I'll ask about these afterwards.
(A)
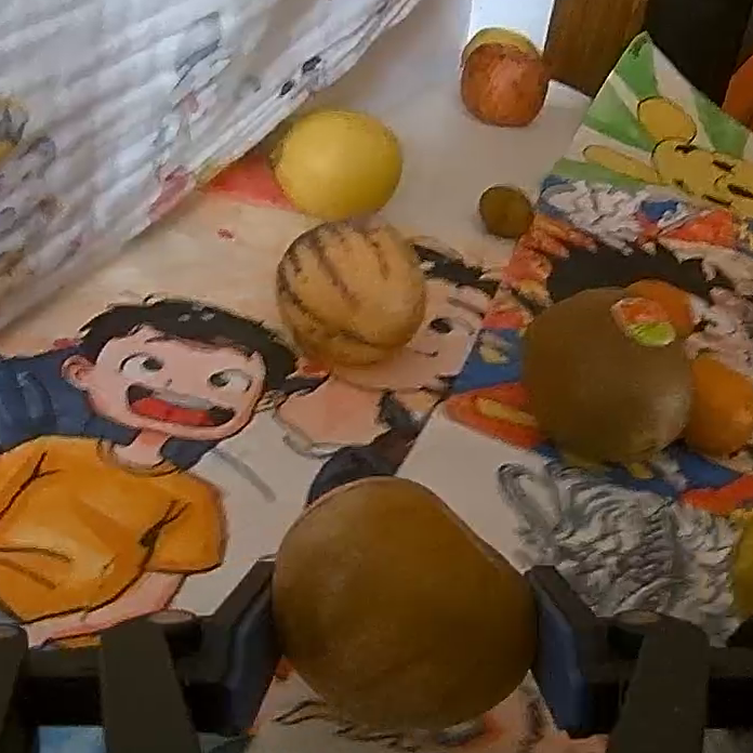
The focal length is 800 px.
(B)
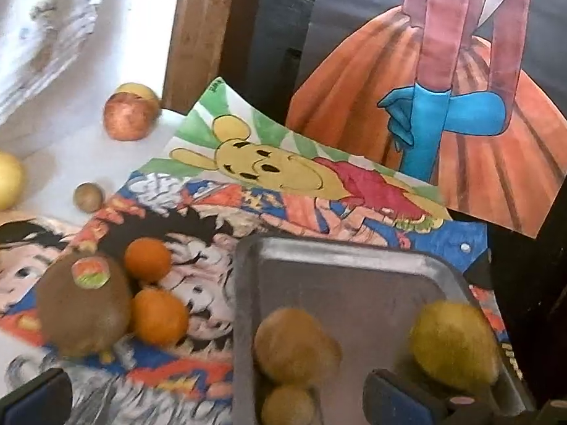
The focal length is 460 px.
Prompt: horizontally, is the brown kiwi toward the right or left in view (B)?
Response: left

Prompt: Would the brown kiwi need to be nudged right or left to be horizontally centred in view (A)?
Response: left

